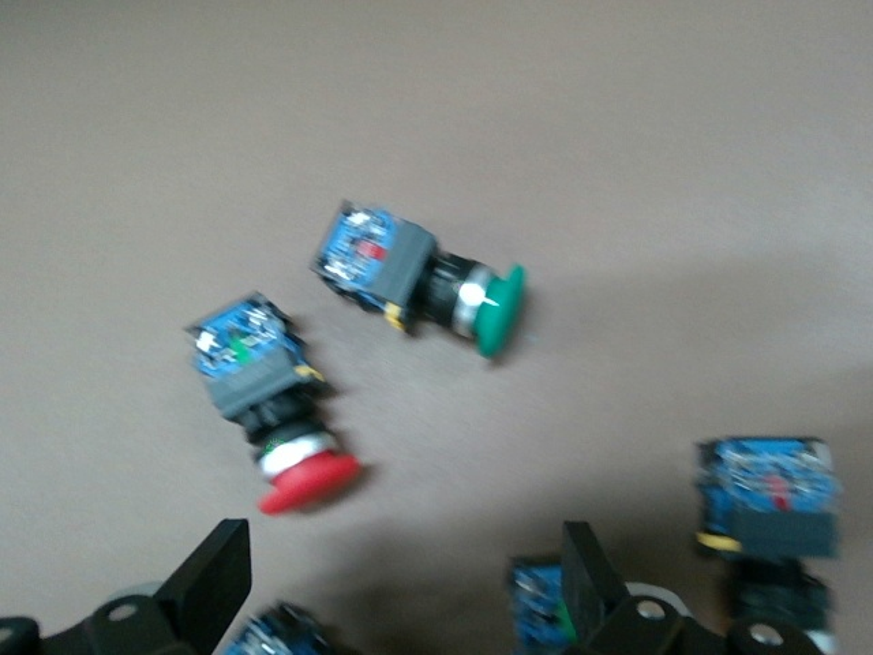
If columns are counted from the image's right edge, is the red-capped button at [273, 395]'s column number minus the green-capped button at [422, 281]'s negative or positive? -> positive
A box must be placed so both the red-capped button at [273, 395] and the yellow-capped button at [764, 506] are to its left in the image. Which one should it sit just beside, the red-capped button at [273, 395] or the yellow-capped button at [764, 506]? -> the yellow-capped button
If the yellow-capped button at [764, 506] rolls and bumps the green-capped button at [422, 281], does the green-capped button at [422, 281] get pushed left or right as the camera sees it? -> left
